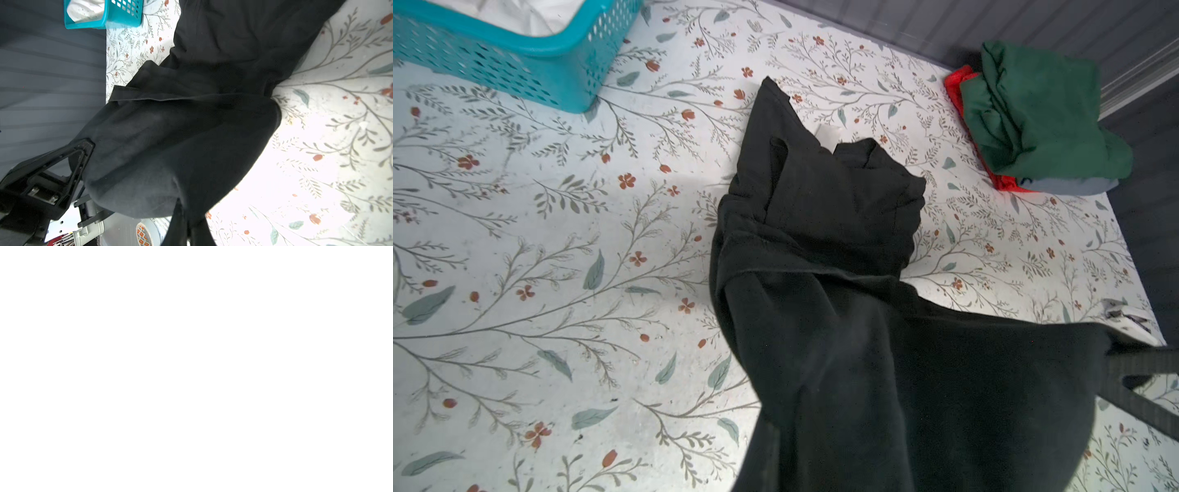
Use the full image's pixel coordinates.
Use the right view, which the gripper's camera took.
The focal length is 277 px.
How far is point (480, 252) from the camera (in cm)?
23.0
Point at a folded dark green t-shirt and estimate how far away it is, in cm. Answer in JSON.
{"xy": [1038, 111], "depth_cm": 40.6}
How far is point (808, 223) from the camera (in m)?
0.304
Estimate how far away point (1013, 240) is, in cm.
42.1
